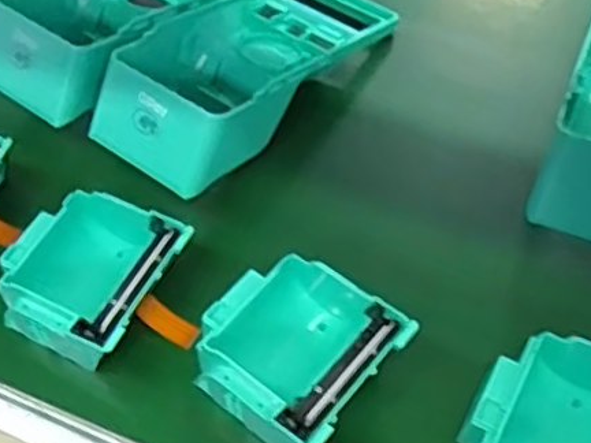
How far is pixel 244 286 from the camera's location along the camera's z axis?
357mm

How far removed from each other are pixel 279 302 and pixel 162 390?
0.233 ft

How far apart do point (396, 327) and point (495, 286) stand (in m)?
0.079

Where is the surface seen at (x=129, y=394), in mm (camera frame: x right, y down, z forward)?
(-80, 83, 372)

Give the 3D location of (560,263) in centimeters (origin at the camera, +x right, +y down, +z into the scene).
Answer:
(13.3, 2.1, 40.0)

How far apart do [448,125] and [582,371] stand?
18.1 centimetres

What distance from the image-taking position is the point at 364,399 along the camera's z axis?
35.8cm

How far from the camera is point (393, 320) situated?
336mm

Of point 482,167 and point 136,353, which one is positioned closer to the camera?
point 136,353

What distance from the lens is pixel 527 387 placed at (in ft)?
1.070

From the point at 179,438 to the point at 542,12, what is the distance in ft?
1.132

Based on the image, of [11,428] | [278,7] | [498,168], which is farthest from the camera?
[278,7]

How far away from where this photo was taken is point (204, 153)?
1.287 feet

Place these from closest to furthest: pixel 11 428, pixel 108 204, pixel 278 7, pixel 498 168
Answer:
pixel 11 428
pixel 108 204
pixel 498 168
pixel 278 7

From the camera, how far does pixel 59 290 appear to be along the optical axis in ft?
1.252

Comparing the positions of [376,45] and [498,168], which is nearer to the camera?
[498,168]

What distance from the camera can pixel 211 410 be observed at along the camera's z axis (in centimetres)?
35.5

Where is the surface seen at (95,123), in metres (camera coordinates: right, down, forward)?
(-0.108, -0.053, 0.424)

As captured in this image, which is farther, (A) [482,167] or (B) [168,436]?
(A) [482,167]

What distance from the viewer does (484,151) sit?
45.0 cm

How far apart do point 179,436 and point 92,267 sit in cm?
9.7

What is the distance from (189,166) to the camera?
15.51 inches

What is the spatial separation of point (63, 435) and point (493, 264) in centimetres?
22.5
